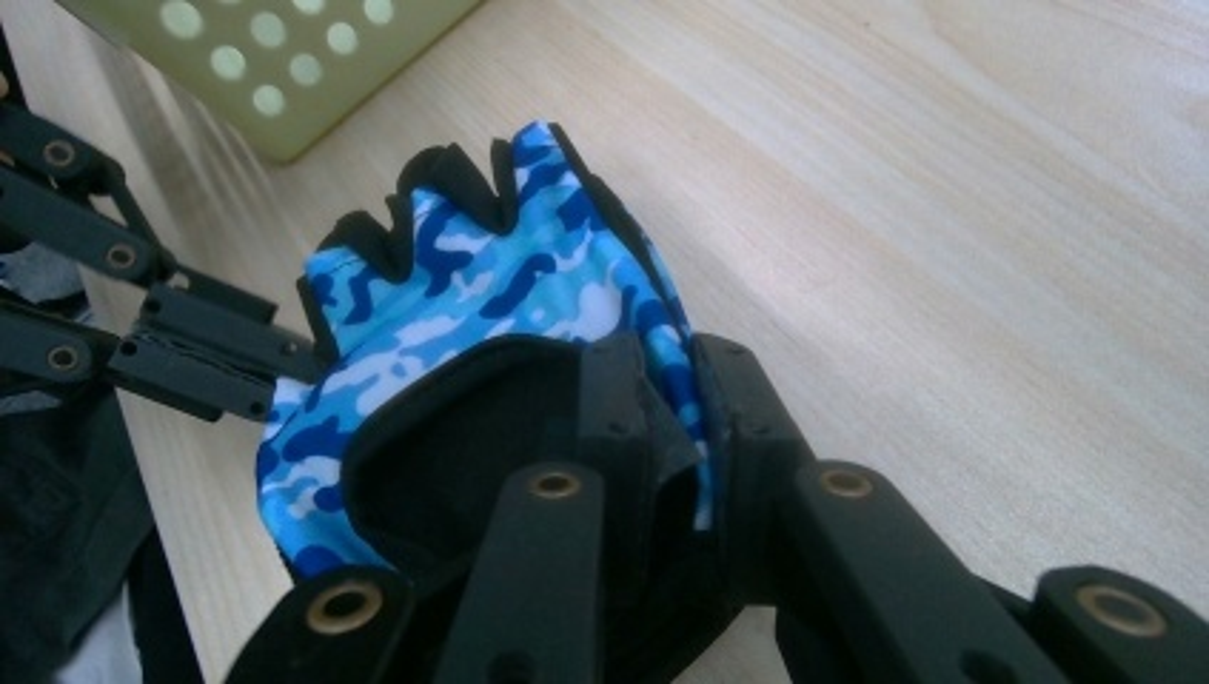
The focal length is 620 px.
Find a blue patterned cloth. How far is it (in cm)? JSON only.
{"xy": [548, 280], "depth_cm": 9.9}
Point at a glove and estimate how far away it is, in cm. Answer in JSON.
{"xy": [460, 303], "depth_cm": 10.3}
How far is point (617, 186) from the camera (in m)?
0.168
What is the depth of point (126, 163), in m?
0.243
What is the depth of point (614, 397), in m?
0.080
